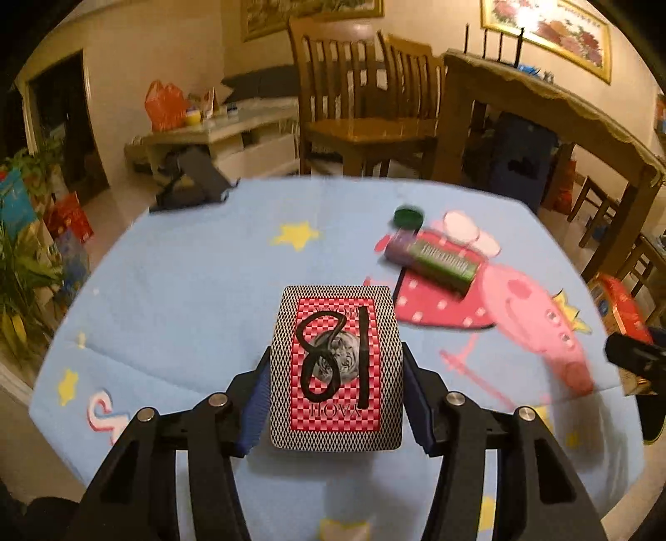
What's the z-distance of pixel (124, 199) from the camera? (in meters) The camera is 1.588 meters from pixel (124, 199).
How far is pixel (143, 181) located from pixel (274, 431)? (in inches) About 109.1 inches apart.
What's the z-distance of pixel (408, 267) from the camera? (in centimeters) Somewhere near 22.0 centimeters.
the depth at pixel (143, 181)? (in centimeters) Somewhere near 182.8 centimeters.
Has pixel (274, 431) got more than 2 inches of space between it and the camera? yes
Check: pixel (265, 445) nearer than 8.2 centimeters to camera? no
